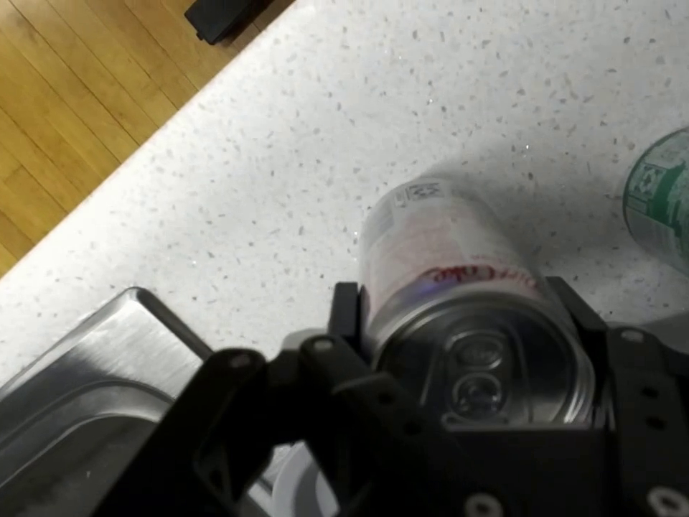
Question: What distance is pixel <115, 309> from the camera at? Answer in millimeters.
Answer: 255 mm

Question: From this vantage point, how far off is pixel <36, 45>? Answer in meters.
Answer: 1.099 m

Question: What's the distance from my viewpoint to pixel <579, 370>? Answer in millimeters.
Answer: 130 mm

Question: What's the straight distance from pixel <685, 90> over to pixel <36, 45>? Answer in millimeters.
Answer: 1243 mm

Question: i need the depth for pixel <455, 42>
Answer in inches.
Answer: 8.2 in

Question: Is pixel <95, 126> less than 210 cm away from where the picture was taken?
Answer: yes

